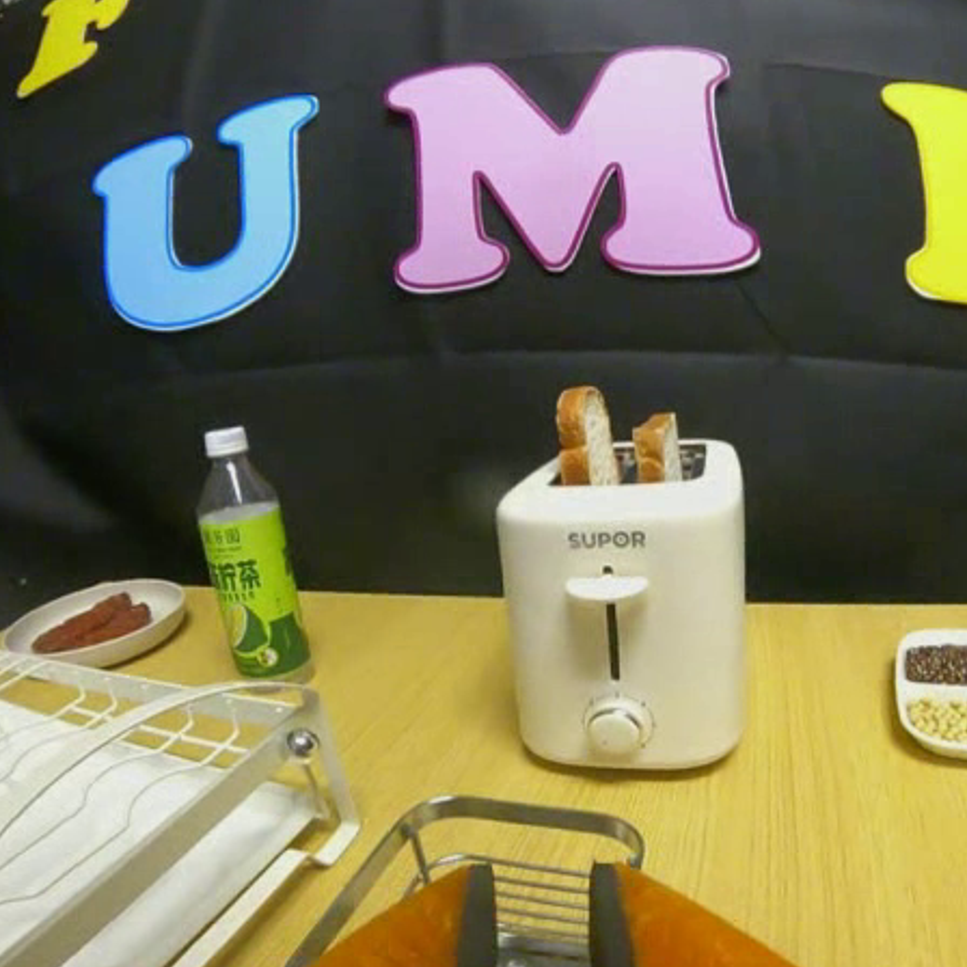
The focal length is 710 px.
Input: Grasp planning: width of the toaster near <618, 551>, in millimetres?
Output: About 114mm, judging by the image.
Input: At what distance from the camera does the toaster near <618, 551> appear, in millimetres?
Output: 311mm, roughly.
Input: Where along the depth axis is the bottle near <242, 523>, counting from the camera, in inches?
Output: It's 17.1in away.
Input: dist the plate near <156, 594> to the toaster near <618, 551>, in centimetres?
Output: Somewhere around 56.8cm.
